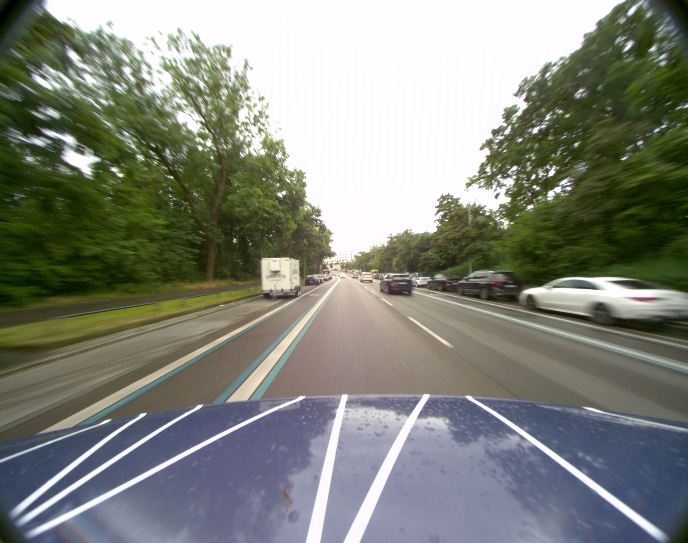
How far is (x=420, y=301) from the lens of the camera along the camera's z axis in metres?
13.3

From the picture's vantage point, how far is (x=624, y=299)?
664 centimetres

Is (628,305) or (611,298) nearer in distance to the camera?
(628,305)

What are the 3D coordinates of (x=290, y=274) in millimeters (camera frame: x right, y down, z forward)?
(-3309, 28, 14584)

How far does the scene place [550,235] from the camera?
12863 mm

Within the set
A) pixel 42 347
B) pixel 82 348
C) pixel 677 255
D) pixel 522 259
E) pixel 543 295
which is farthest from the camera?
pixel 522 259

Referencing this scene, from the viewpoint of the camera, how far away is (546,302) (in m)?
9.08

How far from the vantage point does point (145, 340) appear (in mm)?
6533

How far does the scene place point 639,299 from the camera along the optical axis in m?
6.40

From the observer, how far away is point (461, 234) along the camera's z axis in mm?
21555

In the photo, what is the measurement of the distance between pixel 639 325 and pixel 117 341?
44.2 ft

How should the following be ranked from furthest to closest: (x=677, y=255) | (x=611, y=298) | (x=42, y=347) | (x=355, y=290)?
(x=355, y=290) > (x=677, y=255) > (x=611, y=298) > (x=42, y=347)

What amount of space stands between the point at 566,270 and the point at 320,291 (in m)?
16.1

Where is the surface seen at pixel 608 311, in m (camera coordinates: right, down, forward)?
(7.54, 1.08, 6.91)

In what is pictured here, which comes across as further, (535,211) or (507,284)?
(535,211)

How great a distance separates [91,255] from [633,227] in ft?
87.2

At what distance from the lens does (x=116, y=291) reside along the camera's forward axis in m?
12.9

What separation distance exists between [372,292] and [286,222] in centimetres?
926

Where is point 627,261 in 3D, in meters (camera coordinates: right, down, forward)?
(13.81, -0.63, 11.82)

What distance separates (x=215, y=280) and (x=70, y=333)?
19326 mm

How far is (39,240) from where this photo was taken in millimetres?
11037

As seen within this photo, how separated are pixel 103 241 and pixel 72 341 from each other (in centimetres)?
871
